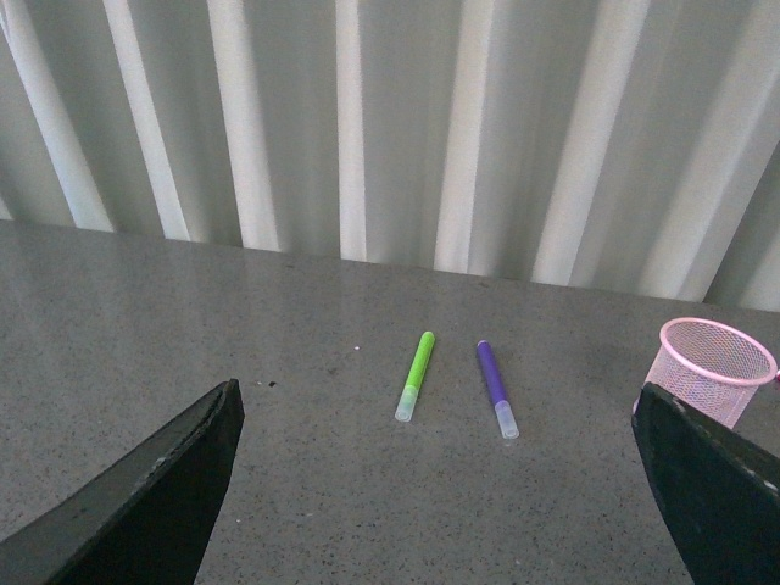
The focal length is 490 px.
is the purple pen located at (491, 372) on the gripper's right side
Yes
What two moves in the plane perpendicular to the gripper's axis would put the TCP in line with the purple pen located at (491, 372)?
Right by 98mm; down by 250mm
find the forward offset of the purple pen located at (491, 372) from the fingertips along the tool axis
324mm
